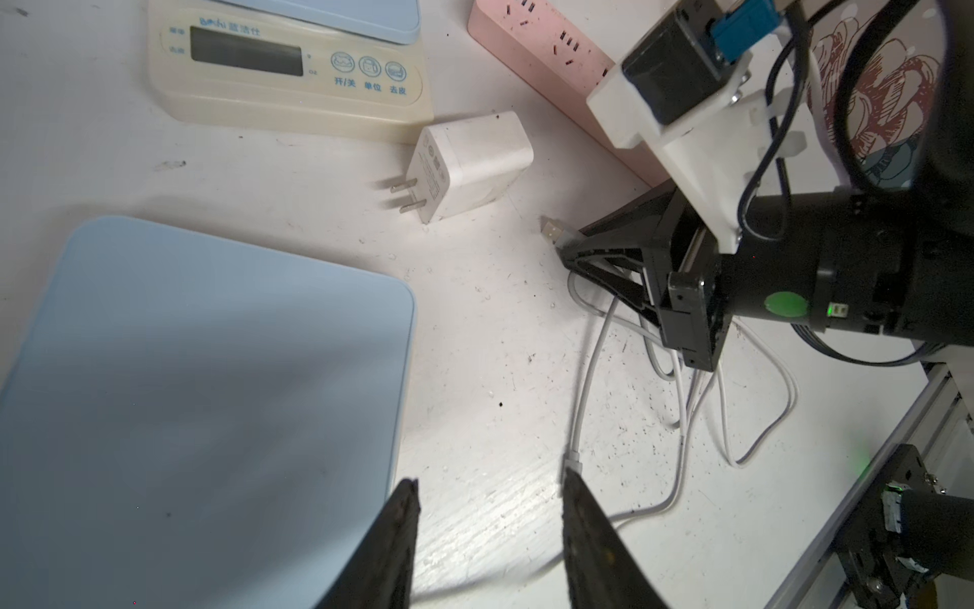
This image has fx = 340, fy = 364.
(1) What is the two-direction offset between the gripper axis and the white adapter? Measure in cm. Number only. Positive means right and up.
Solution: (-0.6, 7.0)
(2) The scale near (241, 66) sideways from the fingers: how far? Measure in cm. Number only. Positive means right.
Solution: -12.1
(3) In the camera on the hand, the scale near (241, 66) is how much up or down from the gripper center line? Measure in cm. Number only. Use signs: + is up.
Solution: 10.7
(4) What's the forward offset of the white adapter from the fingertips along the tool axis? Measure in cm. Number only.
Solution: 12.1
